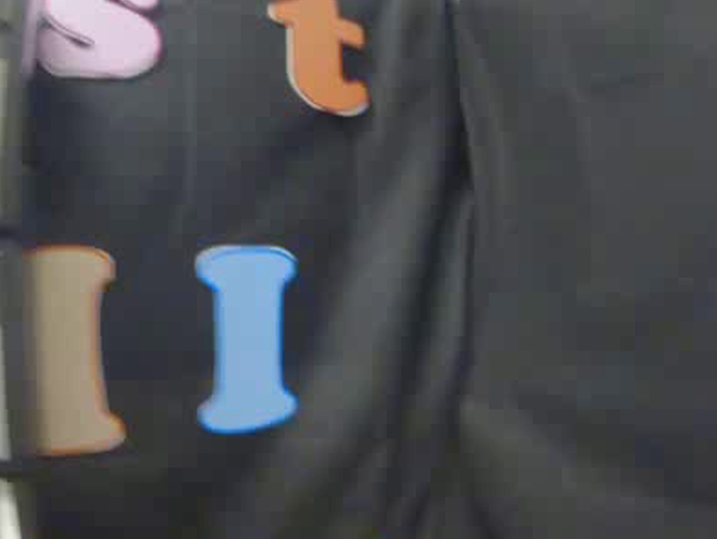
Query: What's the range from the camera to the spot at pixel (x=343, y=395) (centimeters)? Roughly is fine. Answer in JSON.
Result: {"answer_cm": 94}
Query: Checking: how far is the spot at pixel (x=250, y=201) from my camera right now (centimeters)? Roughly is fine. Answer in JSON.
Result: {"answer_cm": 87}
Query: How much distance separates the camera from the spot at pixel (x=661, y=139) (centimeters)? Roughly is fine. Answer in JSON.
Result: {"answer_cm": 80}
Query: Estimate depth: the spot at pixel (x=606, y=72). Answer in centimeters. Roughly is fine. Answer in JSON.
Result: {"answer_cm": 87}
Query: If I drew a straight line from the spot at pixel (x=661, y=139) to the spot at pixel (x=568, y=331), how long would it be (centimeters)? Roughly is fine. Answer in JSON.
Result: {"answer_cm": 37}
